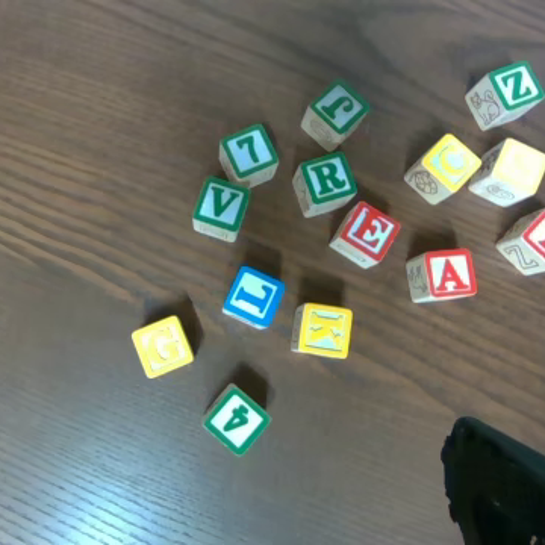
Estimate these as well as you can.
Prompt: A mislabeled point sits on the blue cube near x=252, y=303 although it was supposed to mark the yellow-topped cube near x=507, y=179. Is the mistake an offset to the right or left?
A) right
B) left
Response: B

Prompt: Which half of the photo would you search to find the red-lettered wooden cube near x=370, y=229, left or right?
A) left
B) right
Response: B

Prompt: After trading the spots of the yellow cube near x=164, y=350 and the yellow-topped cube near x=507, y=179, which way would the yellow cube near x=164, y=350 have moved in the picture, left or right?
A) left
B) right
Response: B

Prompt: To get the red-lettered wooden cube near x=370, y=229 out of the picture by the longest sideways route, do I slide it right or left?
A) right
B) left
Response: B

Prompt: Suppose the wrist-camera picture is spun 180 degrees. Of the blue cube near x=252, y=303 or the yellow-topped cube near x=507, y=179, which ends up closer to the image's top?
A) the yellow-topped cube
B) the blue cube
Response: B

